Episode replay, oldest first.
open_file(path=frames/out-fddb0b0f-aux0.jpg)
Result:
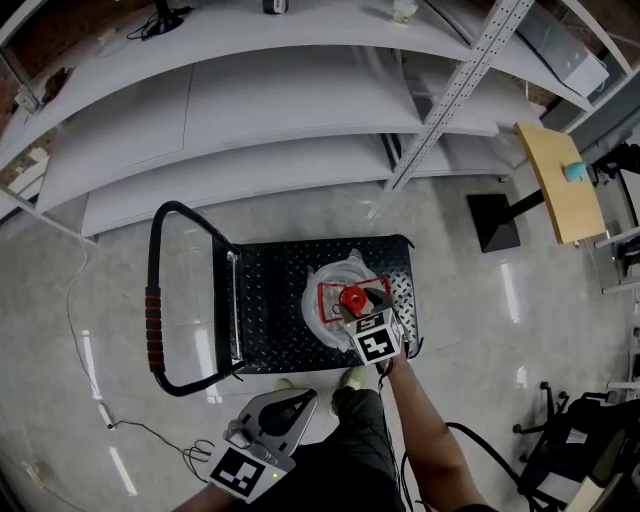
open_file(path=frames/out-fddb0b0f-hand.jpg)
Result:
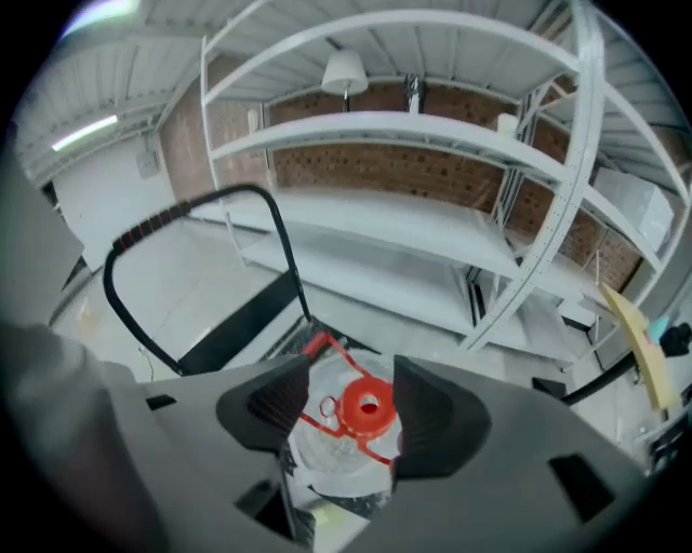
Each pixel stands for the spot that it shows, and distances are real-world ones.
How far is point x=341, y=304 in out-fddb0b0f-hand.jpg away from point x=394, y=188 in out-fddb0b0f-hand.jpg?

Looks like 986 millimeters.

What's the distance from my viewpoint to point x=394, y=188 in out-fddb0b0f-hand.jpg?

About 1155 millimeters.

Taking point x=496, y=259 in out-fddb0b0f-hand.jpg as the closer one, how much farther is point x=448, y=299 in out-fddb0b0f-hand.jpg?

Approximately 417 millimeters.

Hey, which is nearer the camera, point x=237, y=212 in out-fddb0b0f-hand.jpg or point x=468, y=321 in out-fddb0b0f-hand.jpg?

Closer: point x=468, y=321 in out-fddb0b0f-hand.jpg

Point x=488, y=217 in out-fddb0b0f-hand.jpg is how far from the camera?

It's about 862 millimeters away.

